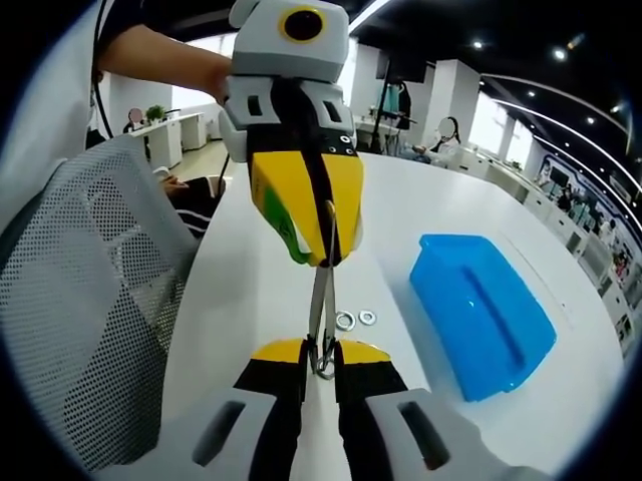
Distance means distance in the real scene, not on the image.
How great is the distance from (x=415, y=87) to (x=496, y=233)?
4535 millimetres

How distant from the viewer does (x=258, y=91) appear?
0.314 ft

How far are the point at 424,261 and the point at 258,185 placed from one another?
169 mm

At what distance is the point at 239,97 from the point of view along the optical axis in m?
0.090

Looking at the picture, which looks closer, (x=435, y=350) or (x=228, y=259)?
(x=435, y=350)

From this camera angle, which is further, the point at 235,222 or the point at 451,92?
the point at 451,92

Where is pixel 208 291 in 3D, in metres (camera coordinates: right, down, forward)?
(-0.107, 0.043, 0.174)

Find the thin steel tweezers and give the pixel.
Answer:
(324,301)

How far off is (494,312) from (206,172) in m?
2.826

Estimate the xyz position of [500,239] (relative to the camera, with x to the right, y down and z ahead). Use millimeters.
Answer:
(373, -11, 330)

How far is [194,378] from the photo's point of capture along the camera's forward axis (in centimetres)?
10.9

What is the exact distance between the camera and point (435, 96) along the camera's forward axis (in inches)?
117.36

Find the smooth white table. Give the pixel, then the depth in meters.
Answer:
(242, 290), 0.182 meters

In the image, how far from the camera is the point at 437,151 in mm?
1909

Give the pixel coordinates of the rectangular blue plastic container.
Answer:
[483, 311]

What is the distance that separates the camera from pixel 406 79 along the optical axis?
1255 millimetres

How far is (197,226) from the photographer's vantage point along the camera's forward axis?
0.651 m

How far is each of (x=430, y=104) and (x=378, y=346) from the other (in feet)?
15.519

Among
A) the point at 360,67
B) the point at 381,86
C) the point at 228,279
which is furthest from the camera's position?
the point at 360,67

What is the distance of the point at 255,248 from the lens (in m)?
0.229
